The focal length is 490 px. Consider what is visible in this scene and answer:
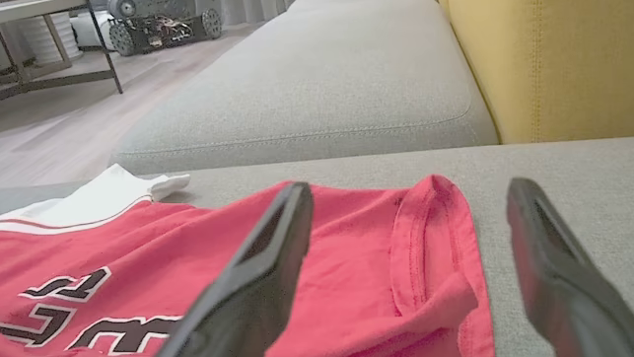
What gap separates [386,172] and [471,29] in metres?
0.55

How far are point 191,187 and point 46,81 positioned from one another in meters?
2.34

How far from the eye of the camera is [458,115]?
2.089 ft

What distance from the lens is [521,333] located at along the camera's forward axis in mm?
231

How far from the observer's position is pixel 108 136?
1.87 metres

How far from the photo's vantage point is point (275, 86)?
2.514 ft

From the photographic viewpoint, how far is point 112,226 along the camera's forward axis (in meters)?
0.39

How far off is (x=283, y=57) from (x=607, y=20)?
56.3 cm

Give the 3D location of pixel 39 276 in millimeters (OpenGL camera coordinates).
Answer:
(-184, -66, -364)

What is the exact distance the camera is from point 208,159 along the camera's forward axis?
0.69 meters

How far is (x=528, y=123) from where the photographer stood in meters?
0.57

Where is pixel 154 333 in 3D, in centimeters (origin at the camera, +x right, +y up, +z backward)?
(-8.6, -8.3, -28.3)

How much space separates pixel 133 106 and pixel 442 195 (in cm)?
207.1

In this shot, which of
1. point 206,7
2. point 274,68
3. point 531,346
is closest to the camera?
point 531,346

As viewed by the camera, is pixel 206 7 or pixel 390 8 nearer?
pixel 390 8

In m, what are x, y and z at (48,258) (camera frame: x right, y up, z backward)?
(-0.187, -0.056, -0.381)

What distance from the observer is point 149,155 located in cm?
71.1

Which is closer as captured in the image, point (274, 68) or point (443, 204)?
point (443, 204)

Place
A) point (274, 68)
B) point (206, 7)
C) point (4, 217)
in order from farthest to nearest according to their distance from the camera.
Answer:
point (206, 7) → point (274, 68) → point (4, 217)

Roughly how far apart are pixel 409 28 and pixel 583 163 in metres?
0.73

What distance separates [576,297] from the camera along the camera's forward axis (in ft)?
0.24

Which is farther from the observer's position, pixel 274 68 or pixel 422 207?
pixel 274 68

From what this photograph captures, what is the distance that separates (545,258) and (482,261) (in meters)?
0.21
